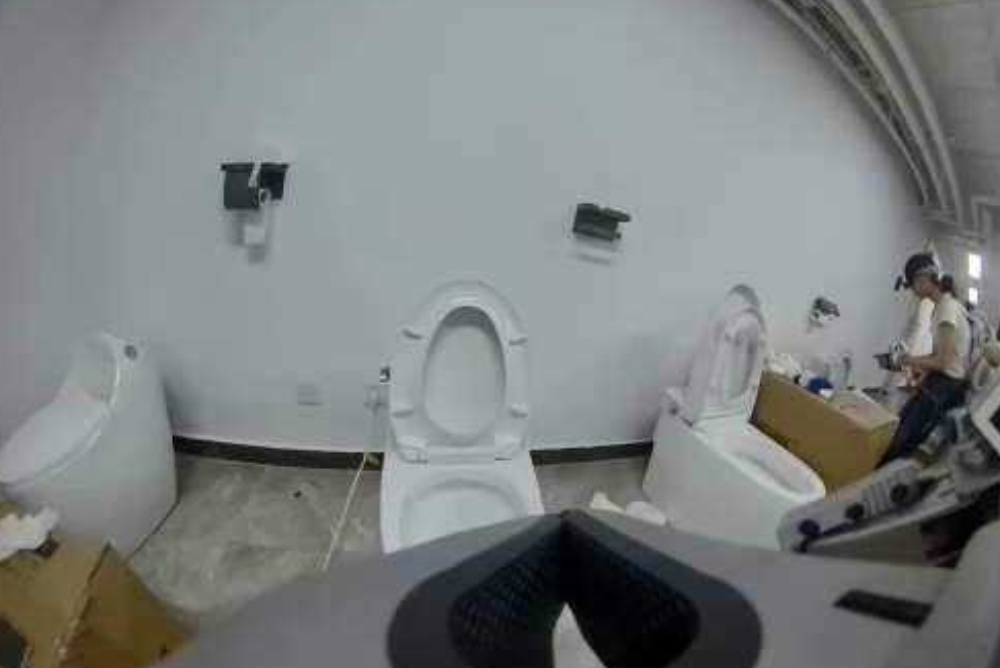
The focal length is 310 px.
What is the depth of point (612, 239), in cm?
106.2
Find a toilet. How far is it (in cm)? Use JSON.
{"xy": [456, 469], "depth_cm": 74.1}
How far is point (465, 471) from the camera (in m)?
0.748
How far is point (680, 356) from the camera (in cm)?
138.6
